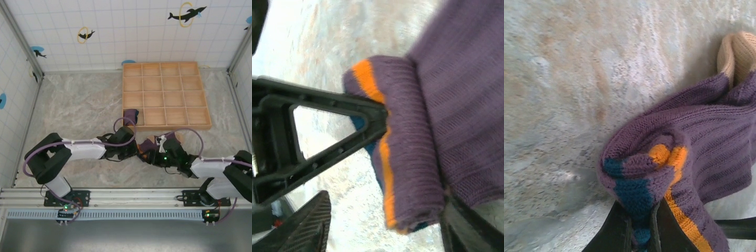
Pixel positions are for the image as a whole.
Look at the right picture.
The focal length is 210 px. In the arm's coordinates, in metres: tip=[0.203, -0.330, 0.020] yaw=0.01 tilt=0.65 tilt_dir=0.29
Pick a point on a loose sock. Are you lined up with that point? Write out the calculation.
Loose sock: pixel (722, 130)
Where the gripper would land if lowered straight down: (623, 183)
Offset right in the image ≈ 0.053 m
Offset up in the image ≈ 0.022 m
Image right, in the arm's axes = (cos(yaw), sin(yaw)) = (cos(0.01), sin(0.01)) = (1.000, 0.010)
Image up, in the arm's axes = (-sin(yaw), cos(yaw)) = (-0.010, 1.000)
Move = offset right · image right + offset up · image up = 0.053 · (1.000, 0.010) + 0.022 · (-0.010, 1.000) = (0.053, 0.023) m
Target = tip + move = (0.203, -0.330) + (0.053, 0.023) = (0.256, -0.307) m
Distance to move = √(0.053² + 0.023²) = 0.058 m
Lined up (within 0.02 m)? 0.058 ≥ 0.02, so no
